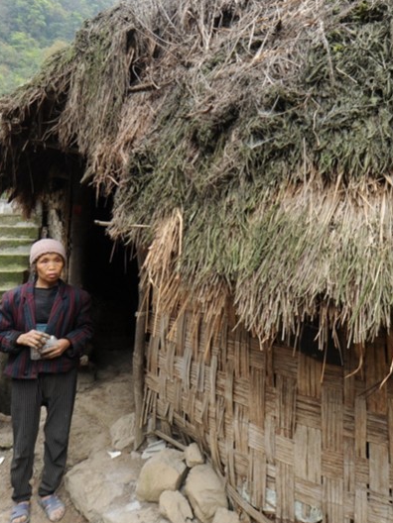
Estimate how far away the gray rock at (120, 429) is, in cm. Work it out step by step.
Edge pixels: (123, 415), (123, 450)
Actual span ≈ 30.2 cm
Apparent span = 450 - 415 = 35 px
Focal length ≈ 410 px
Depth = focal length * actual span / apparent span = 410 * 30.2 / 35 = 353.8 cm
